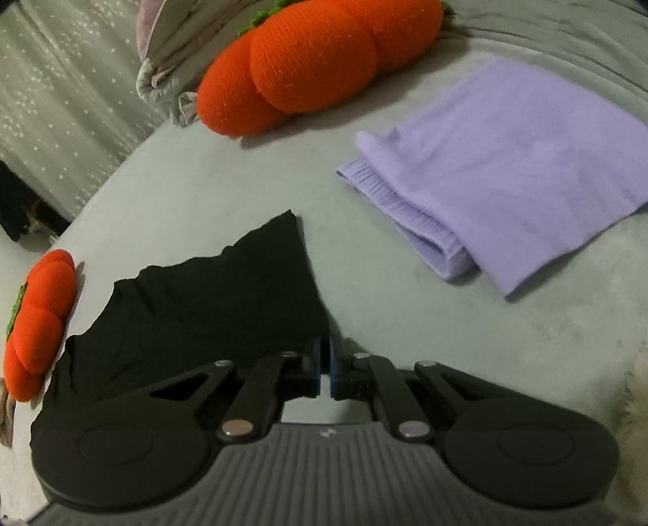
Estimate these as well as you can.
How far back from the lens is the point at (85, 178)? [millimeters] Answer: approx. 1716 mm
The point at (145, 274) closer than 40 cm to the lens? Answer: yes
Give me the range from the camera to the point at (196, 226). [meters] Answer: approx. 0.310 m
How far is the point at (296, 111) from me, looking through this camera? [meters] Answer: approx. 0.290 m
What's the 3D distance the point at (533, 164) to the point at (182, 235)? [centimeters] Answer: approx. 33.7 cm
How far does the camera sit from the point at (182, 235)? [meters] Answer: approx. 0.317 m
